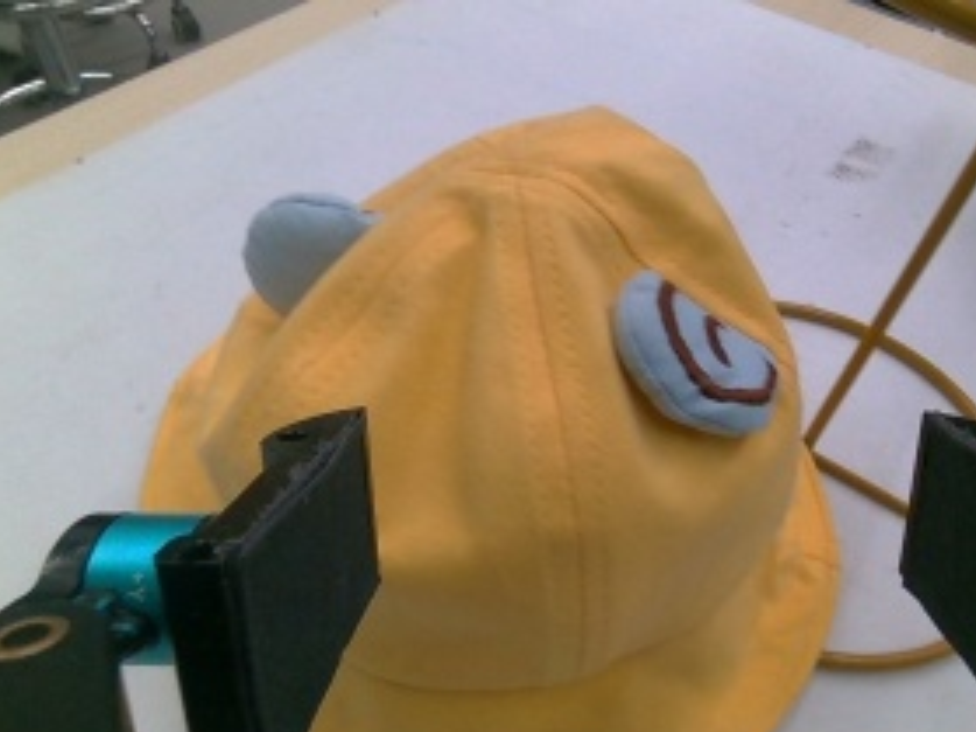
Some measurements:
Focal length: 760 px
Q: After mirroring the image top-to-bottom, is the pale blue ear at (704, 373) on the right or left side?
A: Right.
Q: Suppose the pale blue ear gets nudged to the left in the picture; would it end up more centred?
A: Yes.
